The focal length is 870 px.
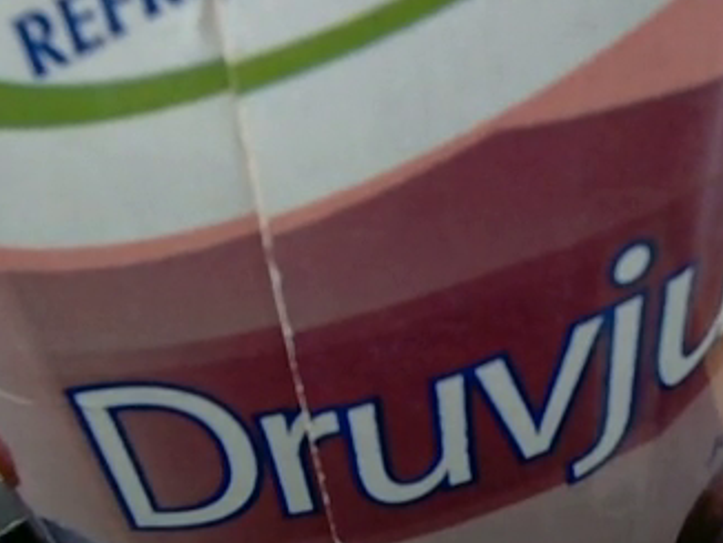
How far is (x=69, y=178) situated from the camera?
0.167ft

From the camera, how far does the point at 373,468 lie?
0.059 m

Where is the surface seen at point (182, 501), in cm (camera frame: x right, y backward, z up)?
(-1.3, -6.3, -1.6)

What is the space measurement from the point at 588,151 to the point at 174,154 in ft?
0.077

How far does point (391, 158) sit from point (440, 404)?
0.057ft

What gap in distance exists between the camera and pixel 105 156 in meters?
0.050

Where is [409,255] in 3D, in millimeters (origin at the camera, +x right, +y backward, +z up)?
(3, -52, 1)

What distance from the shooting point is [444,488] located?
6.1cm

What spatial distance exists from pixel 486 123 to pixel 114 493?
39mm

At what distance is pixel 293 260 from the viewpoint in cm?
5.2

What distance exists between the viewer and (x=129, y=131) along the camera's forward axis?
4.9cm

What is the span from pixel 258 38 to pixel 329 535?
0.035 meters

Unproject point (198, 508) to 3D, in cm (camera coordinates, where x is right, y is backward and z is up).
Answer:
(-1.2, -6.3, -1.7)

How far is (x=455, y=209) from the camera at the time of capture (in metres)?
0.050

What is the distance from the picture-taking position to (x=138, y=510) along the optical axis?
65 millimetres

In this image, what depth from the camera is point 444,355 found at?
5.5 centimetres

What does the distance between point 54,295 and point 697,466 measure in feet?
0.164

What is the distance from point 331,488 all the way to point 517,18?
0.034 m
